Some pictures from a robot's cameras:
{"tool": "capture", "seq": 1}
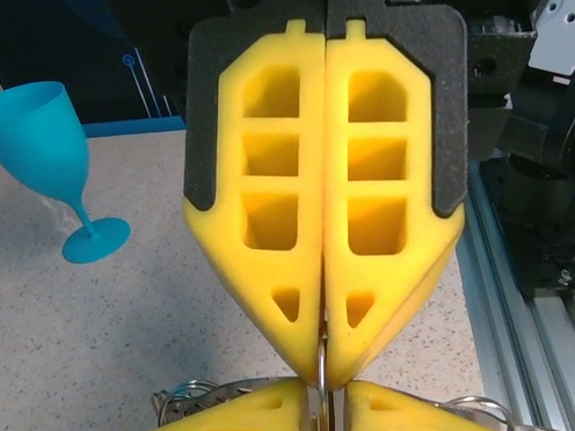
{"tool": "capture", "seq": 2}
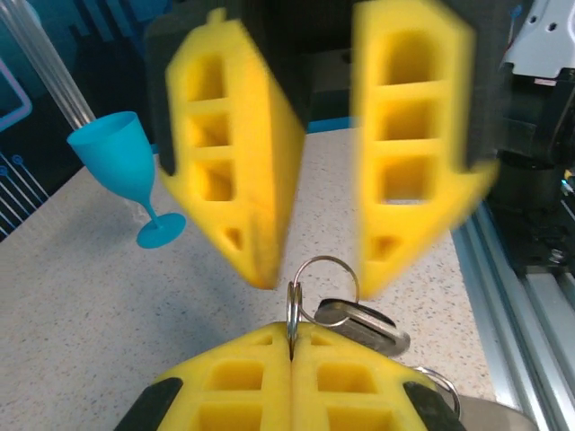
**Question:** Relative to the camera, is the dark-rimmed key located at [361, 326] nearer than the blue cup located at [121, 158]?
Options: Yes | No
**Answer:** Yes

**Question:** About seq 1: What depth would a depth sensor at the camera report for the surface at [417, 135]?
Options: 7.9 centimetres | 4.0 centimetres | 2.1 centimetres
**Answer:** 7.9 centimetres

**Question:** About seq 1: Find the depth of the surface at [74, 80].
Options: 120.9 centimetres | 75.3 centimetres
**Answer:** 75.3 centimetres

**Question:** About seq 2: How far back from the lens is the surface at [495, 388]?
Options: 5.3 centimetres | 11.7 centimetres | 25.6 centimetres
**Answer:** 25.6 centimetres

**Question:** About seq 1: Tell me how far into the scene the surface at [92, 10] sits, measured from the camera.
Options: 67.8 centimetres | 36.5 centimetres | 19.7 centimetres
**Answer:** 67.8 centimetres

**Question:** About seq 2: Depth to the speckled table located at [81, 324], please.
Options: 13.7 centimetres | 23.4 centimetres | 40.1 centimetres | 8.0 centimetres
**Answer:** 40.1 centimetres

